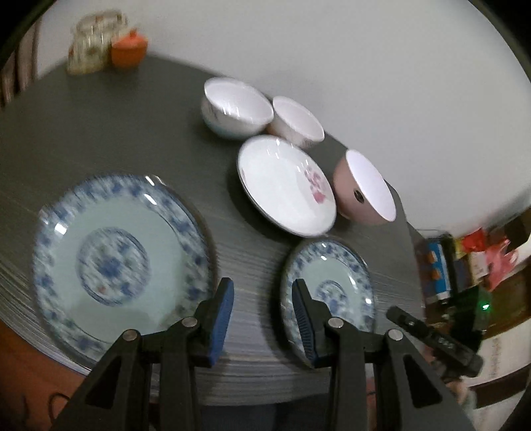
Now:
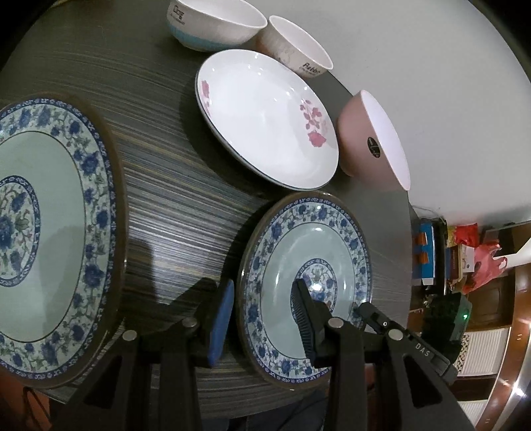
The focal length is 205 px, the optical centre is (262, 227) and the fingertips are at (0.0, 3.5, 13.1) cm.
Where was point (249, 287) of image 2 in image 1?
[289, 300]
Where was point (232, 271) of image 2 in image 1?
[274, 291]
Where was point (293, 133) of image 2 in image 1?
[302, 194]
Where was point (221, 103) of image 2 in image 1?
[254, 181]
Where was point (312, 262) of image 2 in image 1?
[325, 283]
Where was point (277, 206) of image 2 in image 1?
[298, 248]
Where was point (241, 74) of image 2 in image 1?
[263, 157]
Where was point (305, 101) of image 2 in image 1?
[308, 168]
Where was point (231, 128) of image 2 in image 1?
[262, 198]
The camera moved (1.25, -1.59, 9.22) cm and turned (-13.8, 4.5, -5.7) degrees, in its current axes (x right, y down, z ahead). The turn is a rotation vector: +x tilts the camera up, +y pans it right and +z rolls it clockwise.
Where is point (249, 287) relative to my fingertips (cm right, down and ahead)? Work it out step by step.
Same point in image 1: (289, 300)
Lens distortion: too large to triangulate
Estimated depth: about 13.4 cm
Right of the camera = (x - centre x) * depth / focal length = (249 - 262) * 13.4 / 205 = -0.8 cm
Down from the camera = (y - centre y) * depth / focal length = (287 - 227) * 13.4 / 205 = 3.9 cm
From the fingertips = (right, down, depth) - fingertips = (-0.8, 3.9, 13.4) - (0.0, 3.5, 13.1) = (-0.8, 0.4, 0.3) cm
Would closing now pinch that exact spot? yes
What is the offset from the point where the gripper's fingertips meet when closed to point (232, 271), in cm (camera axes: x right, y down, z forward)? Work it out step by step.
Same point in image 1: (274, 291)
Lens distortion: small
Without the rotation = (274, 291) rotated by (13.8, -4.5, 5.7) degrees = (254, 240)
Parallax in y = 240 - 271 = -31 px
Pixels from centre = 240 - 227 = 13 px
Depth = (focal length * move down - pixels from centre * move ahead) / parallax = (205 * (-1.59) - 13 * 9.22) / (-31) = (-325.95 - 119.86) / (-31) = -445.81 / (-31) = 14.4 cm
Right of the camera = (x - centre x) * depth / focal length = (232 - 262) * 14.4 / 205 = -2.1 cm
Down from the camera = (y - centre y) * depth / focal length = (271 - 227) * 14.4 / 205 = 3.1 cm
From the fingertips = (right, down, depth) - fingertips = (-2.1, 3.1, 14.4) - (0.0, 3.5, 13.1) = (-2.1, -0.4, 1.3) cm
Would closing now pinch that exact spot? maybe
